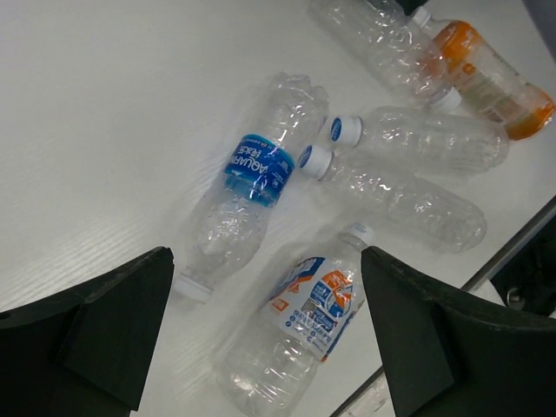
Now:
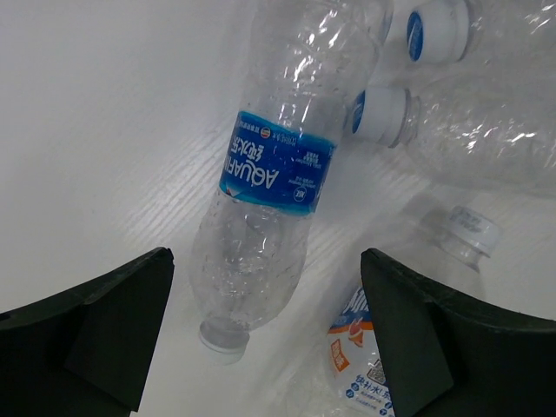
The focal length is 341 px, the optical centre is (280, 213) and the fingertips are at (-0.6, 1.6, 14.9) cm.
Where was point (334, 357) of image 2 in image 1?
[276, 305]
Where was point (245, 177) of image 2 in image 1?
[247, 165]
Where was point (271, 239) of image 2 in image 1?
[249, 211]
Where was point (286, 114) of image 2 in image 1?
[275, 139]
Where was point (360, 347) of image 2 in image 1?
[297, 293]
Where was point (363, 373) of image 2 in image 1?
[298, 308]
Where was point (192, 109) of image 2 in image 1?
[202, 136]
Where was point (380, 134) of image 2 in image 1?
[316, 169]
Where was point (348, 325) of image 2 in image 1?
[286, 287]
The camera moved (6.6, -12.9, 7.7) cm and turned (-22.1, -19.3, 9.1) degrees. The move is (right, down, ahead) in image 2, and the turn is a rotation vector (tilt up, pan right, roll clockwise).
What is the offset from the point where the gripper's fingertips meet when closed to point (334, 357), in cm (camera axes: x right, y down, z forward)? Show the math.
In image 1: (276, 305)
Lens distortion: small
Without the rotation = (276, 305) rotated by (22.1, 19.3, -9.1) degrees = (399, 162)
Disparity in y = 162 − 357 = -195 px
Pixels from centre = 162 − 213 = -51 px
Depth = (focal length × move down − pixels from centre × move ahead) ÷ disparity = (341 × (-12.9) − (-51) × 7.7) ÷ (-195) = (-4398.9 − (-392.7)) ÷ (-195) = -4006.2 ÷ (-195) = 20.5 cm
Right of the camera = (x − centre x) × depth ÷ focal length = (334 − 280) × 20.5 ÷ 341 = 3.2 cm
Down from the camera = (y − centre y) × depth ÷ focal length = (357 − 213) × 20.5 ÷ 341 = 8.7 cm
From the fingertips = (right, down, depth) − fingertips = (3.2, 8.7, 20.5) − (-0.6, 1.6, 14.9) = (3.8, 7.1, 5.6) cm
Between the fingers? no
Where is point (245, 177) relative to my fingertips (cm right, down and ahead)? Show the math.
In image 1: (247, 165)
Lens distortion: small
Without the rotation = (247, 165) rotated by (22.1, 19.3, -9.1) degrees = (348, 9)
Disparity in y = 9 − 177 = -168 px
Pixels from centre = 9 − 213 = -204 px
Depth = (focal length × move down − pixels from centre × move ahead) ÷ disparity = (341 × (-12.9) − (-204) × 7.7) ÷ (-168) = (-4398.9 − (-1570.8)) ÷ (-168) = -2828.1 ÷ (-168) = 16.8 cm
Right of the camera = (x − centre x) × depth ÷ focal length = (245 − 280) × 16.8 ÷ 341 = -1.7 cm
Down from the camera = (y − centre y) × depth ÷ focal length = (177 − 213) × 16.8 ÷ 341 = -1.8 cm
From the fingertips = (right, down, depth) − fingertips = (-1.7, -1.8, 16.8) − (-0.6, 1.6, 14.9) = (-1.1, -3.4, 1.9) cm
Between the fingers? no
